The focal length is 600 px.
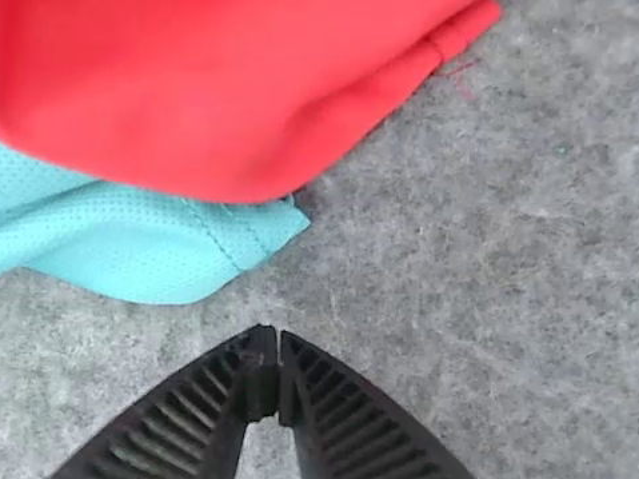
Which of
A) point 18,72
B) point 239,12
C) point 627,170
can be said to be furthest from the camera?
point 627,170

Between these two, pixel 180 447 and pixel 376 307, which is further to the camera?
pixel 376 307

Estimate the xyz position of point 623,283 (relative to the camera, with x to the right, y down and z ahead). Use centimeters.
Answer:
(6.5, 0.9, 12.9)

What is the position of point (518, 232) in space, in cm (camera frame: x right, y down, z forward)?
(4.3, -0.1, 13.2)

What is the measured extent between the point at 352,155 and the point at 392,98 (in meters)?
0.015

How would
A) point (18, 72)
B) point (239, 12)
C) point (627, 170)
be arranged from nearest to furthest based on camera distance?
point (18, 72), point (239, 12), point (627, 170)

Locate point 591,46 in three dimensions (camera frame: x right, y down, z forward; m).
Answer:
(0.060, -0.043, 0.134)

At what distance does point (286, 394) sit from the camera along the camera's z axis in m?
0.110

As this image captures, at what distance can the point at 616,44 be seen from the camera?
133 mm

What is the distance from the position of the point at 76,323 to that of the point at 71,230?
0.031m

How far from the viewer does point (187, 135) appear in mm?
99

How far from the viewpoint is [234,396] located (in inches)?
4.12

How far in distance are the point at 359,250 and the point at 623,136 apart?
0.062m

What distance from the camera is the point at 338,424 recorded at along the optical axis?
0.097m

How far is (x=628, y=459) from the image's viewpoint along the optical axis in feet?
0.411

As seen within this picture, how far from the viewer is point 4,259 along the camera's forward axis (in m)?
0.120

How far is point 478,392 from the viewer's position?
0.129m

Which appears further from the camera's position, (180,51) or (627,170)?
(627,170)

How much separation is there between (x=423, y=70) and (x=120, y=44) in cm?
6.5

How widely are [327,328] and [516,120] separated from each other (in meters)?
0.062

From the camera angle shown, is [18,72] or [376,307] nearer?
[18,72]

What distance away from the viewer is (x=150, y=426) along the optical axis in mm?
94

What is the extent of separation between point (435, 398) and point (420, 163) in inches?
2.04
